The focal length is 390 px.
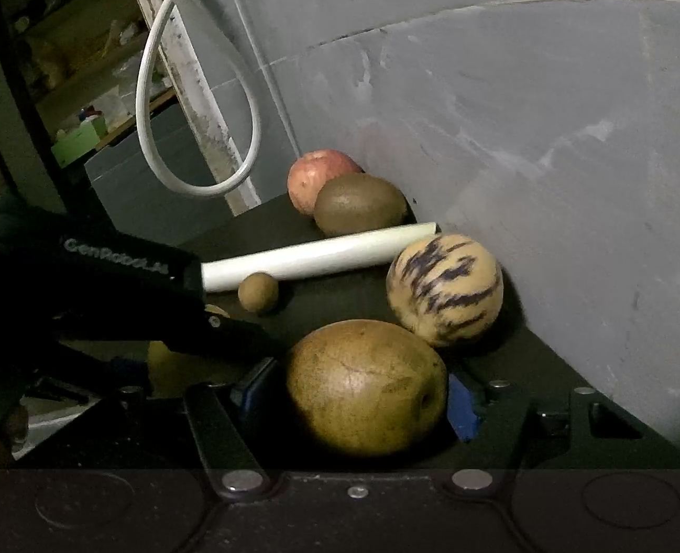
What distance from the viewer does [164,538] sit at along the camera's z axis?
0.133 ft

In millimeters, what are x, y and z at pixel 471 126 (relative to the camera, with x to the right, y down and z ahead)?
(55, -63, 150)

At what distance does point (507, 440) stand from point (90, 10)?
6.942ft

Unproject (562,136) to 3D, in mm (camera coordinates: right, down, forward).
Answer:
(70, -44, 104)

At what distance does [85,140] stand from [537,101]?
1.911 m

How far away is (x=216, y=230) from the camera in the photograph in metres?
0.407

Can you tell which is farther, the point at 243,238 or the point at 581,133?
the point at 243,238

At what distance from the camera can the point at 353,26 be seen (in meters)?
0.201

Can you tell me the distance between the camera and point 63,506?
0.041m

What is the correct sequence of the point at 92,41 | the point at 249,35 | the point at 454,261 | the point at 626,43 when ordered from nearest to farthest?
the point at 626,43 < the point at 454,261 < the point at 249,35 < the point at 92,41

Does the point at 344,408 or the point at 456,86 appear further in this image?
the point at 456,86

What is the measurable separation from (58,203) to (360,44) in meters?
1.874

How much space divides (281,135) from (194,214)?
507 mm

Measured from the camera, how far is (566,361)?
14.9 centimetres

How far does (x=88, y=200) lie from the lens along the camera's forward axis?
144.0cm

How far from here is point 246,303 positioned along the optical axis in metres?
0.245

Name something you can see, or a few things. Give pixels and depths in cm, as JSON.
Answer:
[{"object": "striped melon", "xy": [445, 289], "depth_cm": 14.5}, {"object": "brown-green fruit", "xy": [366, 386], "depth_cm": 11.2}]

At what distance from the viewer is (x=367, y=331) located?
0.124 m
